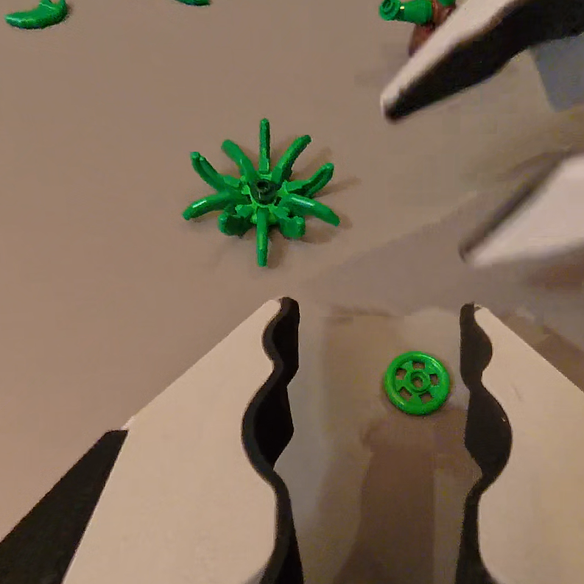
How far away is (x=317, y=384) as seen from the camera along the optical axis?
0.547ft

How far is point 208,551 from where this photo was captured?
0.241ft

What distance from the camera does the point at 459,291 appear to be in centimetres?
18.2

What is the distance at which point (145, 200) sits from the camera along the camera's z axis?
0.19m

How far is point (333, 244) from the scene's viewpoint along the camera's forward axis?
189mm

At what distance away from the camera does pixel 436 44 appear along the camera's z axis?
0.14 metres

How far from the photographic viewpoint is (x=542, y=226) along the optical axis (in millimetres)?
118

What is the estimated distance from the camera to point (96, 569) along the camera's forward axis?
2.88 inches

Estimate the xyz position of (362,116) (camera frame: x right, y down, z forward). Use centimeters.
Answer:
(2.7, -5.9, 21.3)

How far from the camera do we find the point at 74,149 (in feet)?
0.66
